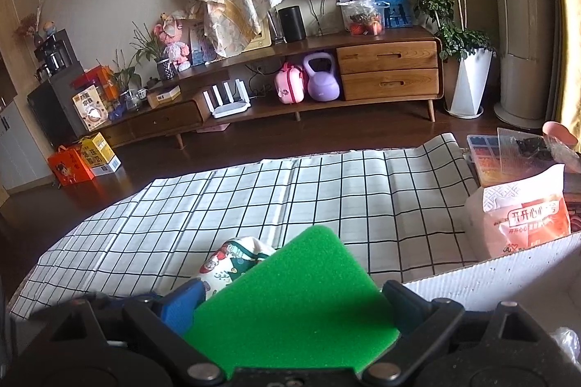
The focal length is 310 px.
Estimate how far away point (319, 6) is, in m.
1.44
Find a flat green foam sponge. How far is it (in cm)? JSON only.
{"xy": [298, 298], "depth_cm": 11.2}
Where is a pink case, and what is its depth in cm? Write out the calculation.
Position in the image: (289, 81)
Endpoints: (274, 84), (304, 81)
Apparent span = √((304 − 274)² + (84 − 81)²) = 30 px
Actual span ≈ 15.2 cm
Depth = focal length × actual span ÷ apparent span = 310 × 15.2 ÷ 30 = 157.1 cm
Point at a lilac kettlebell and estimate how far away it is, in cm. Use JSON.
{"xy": [322, 78], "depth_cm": 142.8}
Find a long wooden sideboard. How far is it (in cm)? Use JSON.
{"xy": [387, 68], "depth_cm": 130.5}
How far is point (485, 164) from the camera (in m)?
0.37
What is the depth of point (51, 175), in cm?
223.2
